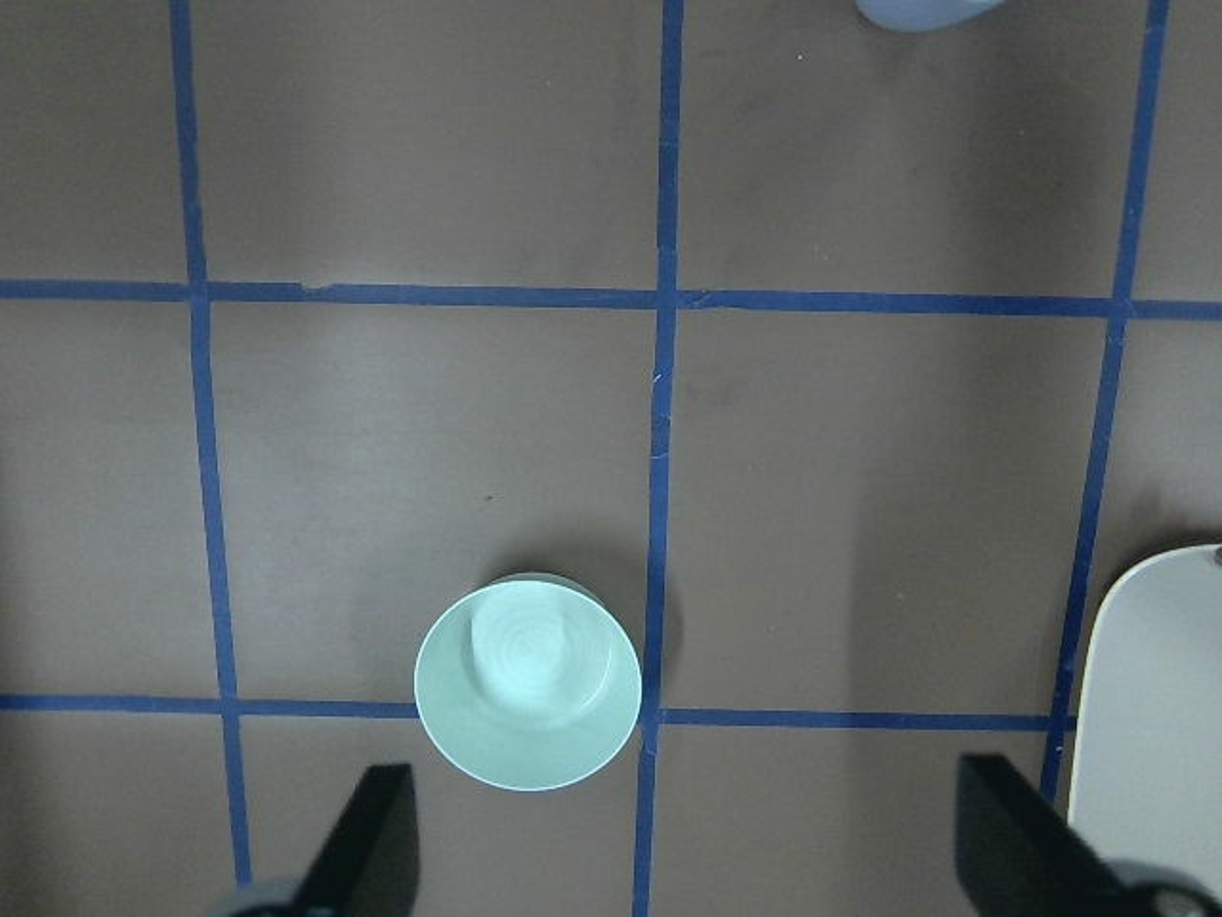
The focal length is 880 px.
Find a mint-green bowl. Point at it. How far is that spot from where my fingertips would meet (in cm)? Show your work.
Where the fingertips would meet: at (682, 784), depth ≈ 16.0 cm
Mint-green bowl: at (527, 669), depth ≈ 51.0 cm
Forward = object depth − fingertip depth = 51.0 − 16.0 = 35.0 cm
Right of the fingertips ≈ -6.6 cm
Down from the fingertips ≈ 6.5 cm
Total distance = √(forward² + right² + down²) = √(35.0² + (-6.6)² + 6.5²) = 36.2 cm
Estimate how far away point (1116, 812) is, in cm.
52.1
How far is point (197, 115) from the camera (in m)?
0.444
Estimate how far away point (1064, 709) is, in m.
0.513
